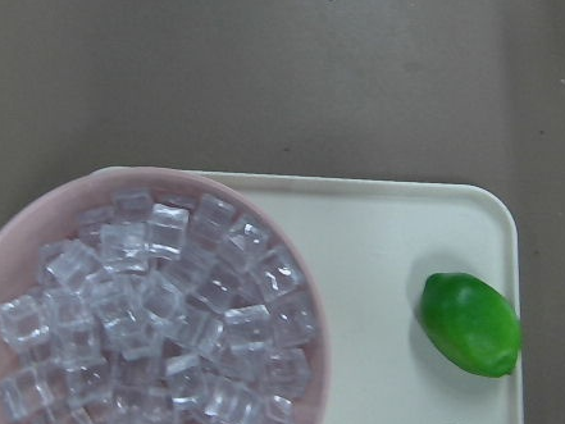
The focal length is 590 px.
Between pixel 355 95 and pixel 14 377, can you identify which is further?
pixel 355 95

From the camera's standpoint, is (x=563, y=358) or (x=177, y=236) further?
(x=563, y=358)

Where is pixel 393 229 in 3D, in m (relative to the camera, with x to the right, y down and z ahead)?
(0.077, 0.012, 0.412)

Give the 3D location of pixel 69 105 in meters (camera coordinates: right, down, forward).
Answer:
(-0.155, -0.078, 0.431)

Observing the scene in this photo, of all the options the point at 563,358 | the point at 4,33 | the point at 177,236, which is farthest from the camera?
the point at 4,33

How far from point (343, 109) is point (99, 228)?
192 millimetres

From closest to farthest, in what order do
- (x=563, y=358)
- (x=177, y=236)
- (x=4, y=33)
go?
(x=177, y=236) → (x=563, y=358) → (x=4, y=33)

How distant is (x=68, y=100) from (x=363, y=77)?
21.7 cm

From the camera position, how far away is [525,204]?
416 mm

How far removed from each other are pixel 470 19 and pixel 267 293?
265mm

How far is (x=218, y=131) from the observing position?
427 millimetres

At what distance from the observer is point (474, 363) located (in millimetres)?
362

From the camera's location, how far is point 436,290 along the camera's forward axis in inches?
14.79

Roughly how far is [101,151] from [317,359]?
0.218 metres

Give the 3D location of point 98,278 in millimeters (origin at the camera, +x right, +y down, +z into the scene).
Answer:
(-105, 38, 341)

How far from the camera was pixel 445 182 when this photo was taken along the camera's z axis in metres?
0.419

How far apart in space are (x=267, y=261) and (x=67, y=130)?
0.654 ft

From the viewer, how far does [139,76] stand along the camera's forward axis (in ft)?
1.422

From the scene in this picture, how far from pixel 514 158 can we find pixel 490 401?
0.168m

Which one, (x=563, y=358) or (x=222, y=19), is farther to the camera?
(x=222, y=19)

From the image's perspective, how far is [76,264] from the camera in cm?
34.0

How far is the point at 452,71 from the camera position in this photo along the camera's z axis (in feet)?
1.417

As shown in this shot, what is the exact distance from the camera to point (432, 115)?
0.427 metres
